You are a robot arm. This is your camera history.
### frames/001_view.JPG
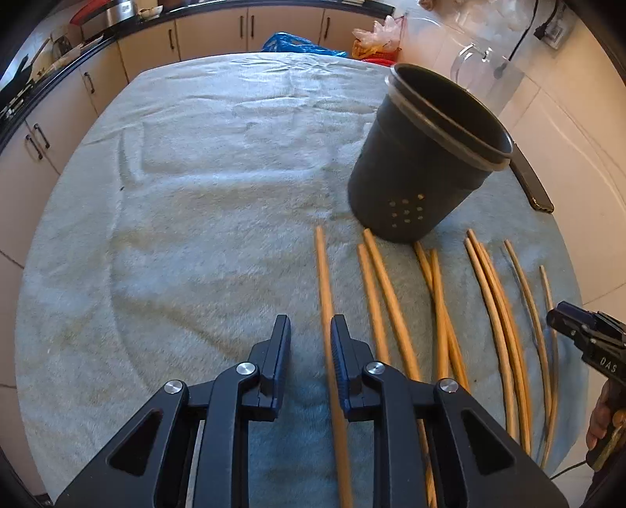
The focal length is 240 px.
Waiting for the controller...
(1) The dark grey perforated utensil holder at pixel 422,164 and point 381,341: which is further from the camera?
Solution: Point 381,341.
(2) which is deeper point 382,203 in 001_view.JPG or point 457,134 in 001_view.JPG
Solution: Point 382,203 in 001_view.JPG.
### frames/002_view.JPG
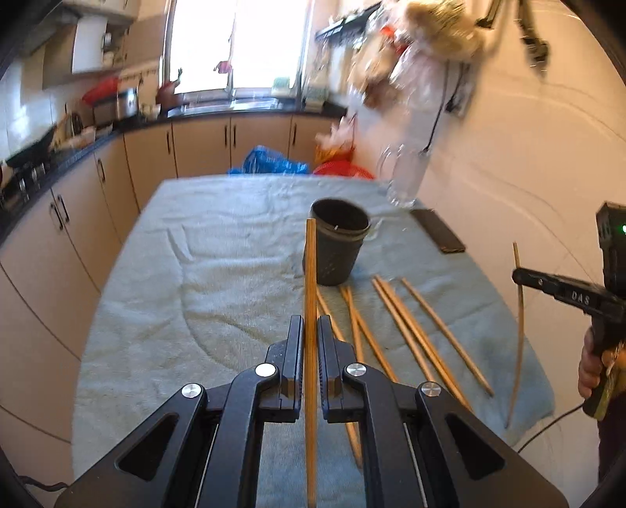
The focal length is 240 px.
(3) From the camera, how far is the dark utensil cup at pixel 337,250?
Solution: 11.9 inches.
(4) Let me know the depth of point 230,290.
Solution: 12.4 inches.
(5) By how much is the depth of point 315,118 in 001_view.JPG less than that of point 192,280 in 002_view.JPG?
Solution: 4.0 inches.
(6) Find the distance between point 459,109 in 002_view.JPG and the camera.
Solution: 20.4 inches.
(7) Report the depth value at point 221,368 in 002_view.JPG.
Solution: 9.1 inches.
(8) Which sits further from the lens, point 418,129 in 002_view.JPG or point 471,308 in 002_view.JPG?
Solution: Point 418,129 in 002_view.JPG.
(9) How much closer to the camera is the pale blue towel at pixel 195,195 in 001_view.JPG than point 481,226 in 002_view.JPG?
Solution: 15.2 inches.
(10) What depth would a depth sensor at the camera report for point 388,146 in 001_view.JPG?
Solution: 4.3 inches.
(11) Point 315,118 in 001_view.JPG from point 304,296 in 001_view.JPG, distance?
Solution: 7.1 inches.
